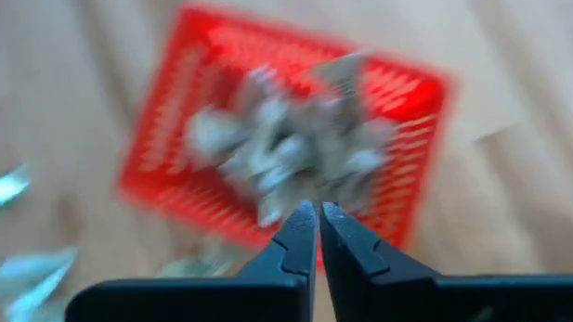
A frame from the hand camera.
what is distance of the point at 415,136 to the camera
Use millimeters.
166 mm

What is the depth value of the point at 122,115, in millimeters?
222 mm

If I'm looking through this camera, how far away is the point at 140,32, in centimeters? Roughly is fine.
23 cm

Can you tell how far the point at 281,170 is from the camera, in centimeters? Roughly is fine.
17 cm

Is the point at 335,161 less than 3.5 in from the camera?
No

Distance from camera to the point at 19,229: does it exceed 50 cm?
No

